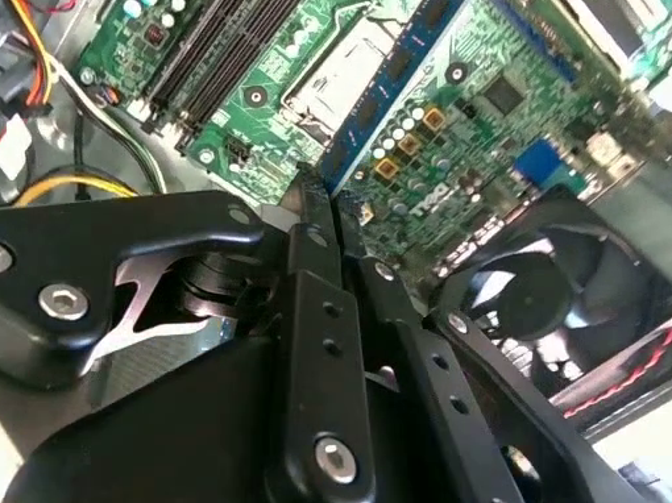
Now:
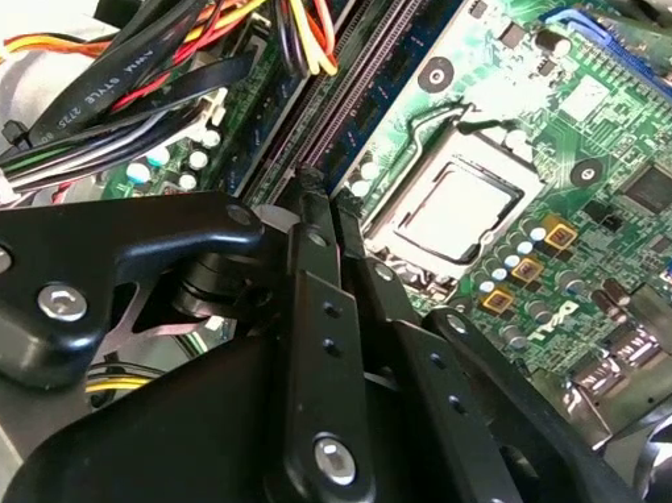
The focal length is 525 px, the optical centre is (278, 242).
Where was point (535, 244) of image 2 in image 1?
[416, 123]
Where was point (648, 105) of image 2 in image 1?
[500, 26]
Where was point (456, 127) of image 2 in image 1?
[365, 16]
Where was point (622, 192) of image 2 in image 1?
[481, 94]
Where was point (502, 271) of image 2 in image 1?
[391, 142]
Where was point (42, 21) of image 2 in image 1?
out of view
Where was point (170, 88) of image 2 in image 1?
out of view
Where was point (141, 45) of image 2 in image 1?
out of view
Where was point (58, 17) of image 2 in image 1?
out of view
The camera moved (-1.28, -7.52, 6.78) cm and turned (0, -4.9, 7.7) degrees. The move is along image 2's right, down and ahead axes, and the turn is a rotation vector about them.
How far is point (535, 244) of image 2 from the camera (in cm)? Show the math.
Same point in image 1: (416, 123)
Lens distortion: small
Corrected for the turn = (416, 123) rotated by (0, 4.9, -7.7) degrees = (447, 99)
Parallax in y = 99 - 244 = -145 px
Pixels from centre = 99 - 242 = -143 px
Depth = (focal length * move down - pixels from centre * move ahead) / parallax = (525 * (-7.52) - (-143) * 6.78) / (-145) = (-3948 - (-969.54)) / (-145) = -2978.46 / (-145) = 20.5 cm
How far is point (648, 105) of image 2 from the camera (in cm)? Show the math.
Same point in image 1: (500, 26)
Lens distortion: small
Corrected for the turn = (500, 26) rotated by (0, 4.9, -7.7) degrees = (522, -14)
Parallax in x = 522 - 648 = -126 px
Pixels from centre = 522 - 278 = 244 px
Depth = (focal length * move right - pixels from centre * move ahead) / parallax = (525 * (-1.28) - 244 * 6.78) / (-126) = (-672 - 1654.32) / (-126) = -2326.32 / (-126) = 18.5 cm
